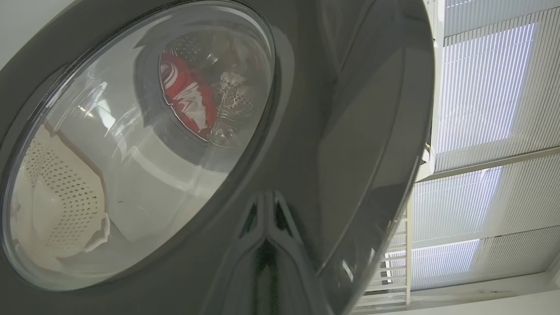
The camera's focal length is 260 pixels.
Prompt: Kindly provide the distance between the surface at column 508, row 132 and the surface at column 403, row 306. Report lengths in meters.
Response: 1.54 meters

Prompt: Kindly provide the distance between the surface at column 420, row 224 and the surface at column 534, row 92. Report lengths in meters.
Response: 0.88 meters

Prompt: Kindly provide the distance between the surface at column 395, row 296 and the surface at column 453, row 203. Report lengths in meters.
Response: 0.92 meters

Prompt: nearer the camera? the surface at column 508, row 132 or the surface at column 420, row 224
Response: the surface at column 508, row 132

Prompt: the depth at the surface at column 534, row 92 (meters)?
Response: 1.09 meters

Prompt: In this image, which is closer: the surface at column 481, row 262 or the surface at column 453, row 203?
Response: the surface at column 453, row 203

Prompt: The surface at column 403, row 306 is how far from the camera (meters)?
Response: 2.02 meters

